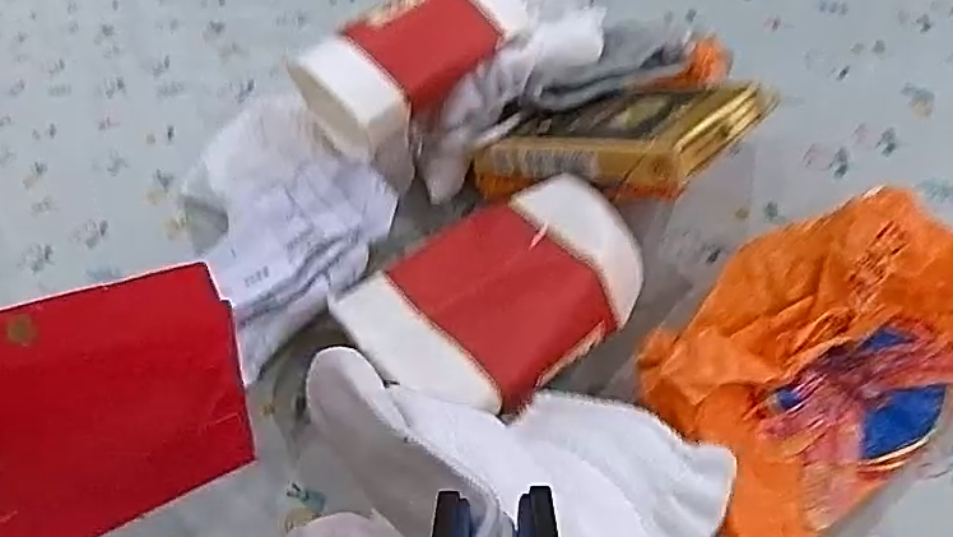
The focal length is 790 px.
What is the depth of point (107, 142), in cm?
38.0
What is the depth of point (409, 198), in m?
0.320
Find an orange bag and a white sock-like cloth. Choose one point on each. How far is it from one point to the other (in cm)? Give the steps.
Orange bag: at (807, 302), depth: about 24.7 cm
White sock-like cloth: at (644, 499), depth: about 15.9 cm
Difference in the image plane: about 8.4 cm
Depth difference = 24.7 - 15.9 = 8.8 cm
Straight-line distance = sqrt(difference in the image plane^2 + depth difference^2) = sqrt(8.4^2 + 8.8^2) = 12.2 cm
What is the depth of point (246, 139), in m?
0.333
